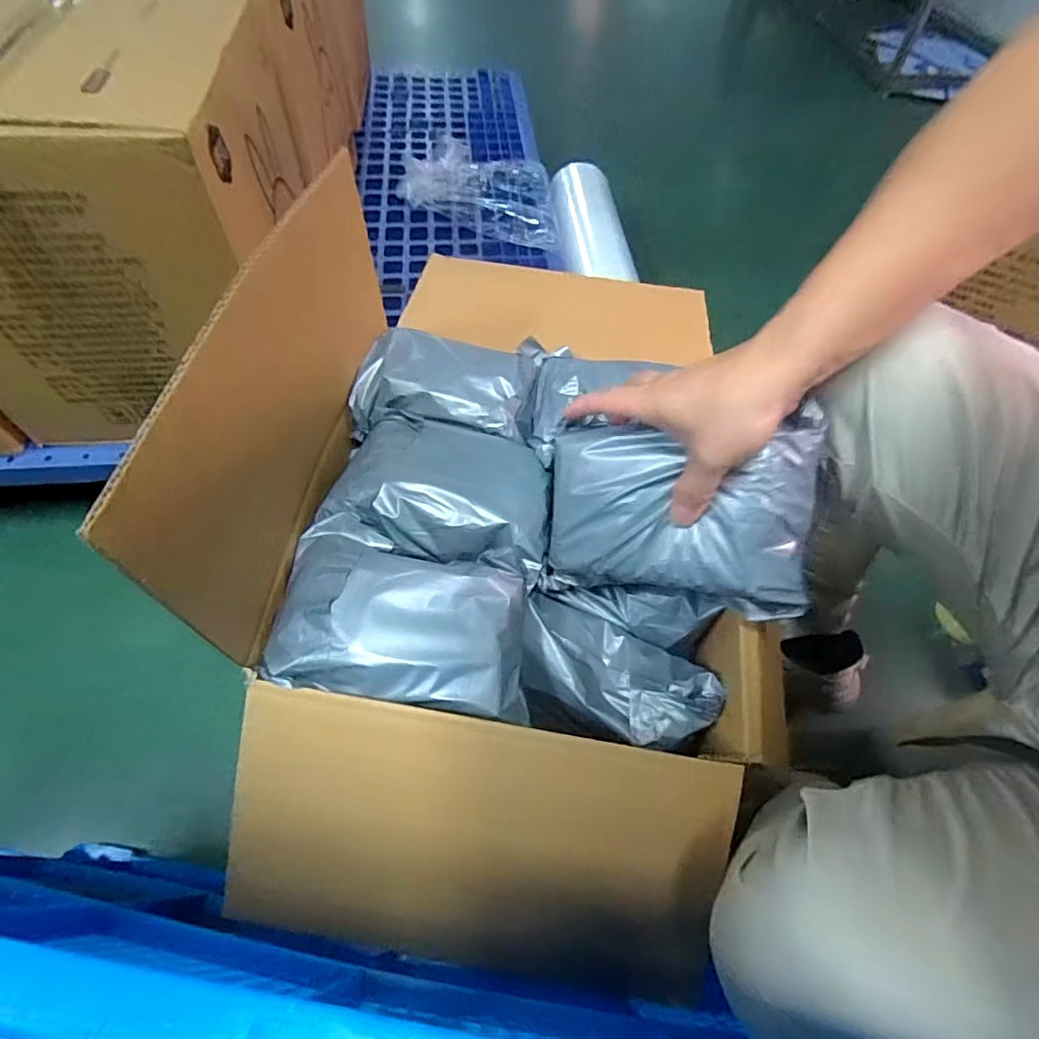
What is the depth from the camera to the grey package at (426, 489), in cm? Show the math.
Opposite edges: (324, 498), (547, 541)
Physical span across the view ≈ 19.3 cm
Span in the image = √((547 - 324)² + (541 - 498)²) = 227 px
Focal length ≈ 550 px
Depth = focal length · physical span / span in the image = 550 · 19.3 / 227 = 46.8 cm
